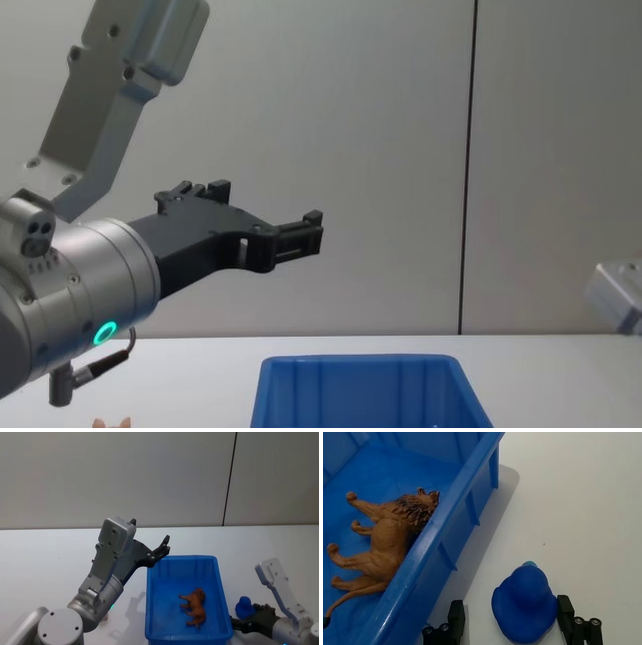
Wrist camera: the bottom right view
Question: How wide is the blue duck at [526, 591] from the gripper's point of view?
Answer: ~4.6cm.

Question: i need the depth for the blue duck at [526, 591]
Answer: ~14.9cm.

